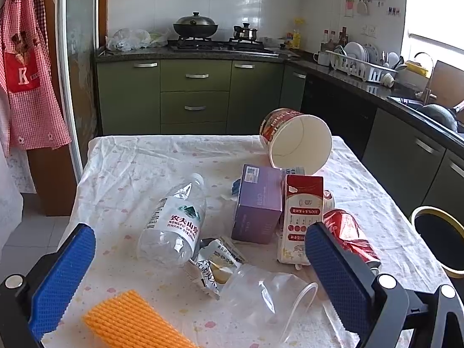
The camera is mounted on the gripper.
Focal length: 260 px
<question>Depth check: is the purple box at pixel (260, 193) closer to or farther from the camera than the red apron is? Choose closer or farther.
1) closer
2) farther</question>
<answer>1)</answer>
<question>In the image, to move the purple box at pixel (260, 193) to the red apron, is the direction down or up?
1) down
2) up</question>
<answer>2)</answer>
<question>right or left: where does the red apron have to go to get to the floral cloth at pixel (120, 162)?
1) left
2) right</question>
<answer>2)</answer>
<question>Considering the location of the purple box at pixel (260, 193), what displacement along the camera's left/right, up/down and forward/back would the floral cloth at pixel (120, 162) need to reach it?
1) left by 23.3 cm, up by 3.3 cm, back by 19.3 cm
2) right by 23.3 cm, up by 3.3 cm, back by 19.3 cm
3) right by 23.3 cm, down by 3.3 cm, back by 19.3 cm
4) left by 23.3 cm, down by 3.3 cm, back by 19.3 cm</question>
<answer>3)</answer>
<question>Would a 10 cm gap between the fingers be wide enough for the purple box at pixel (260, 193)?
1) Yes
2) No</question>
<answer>1)</answer>
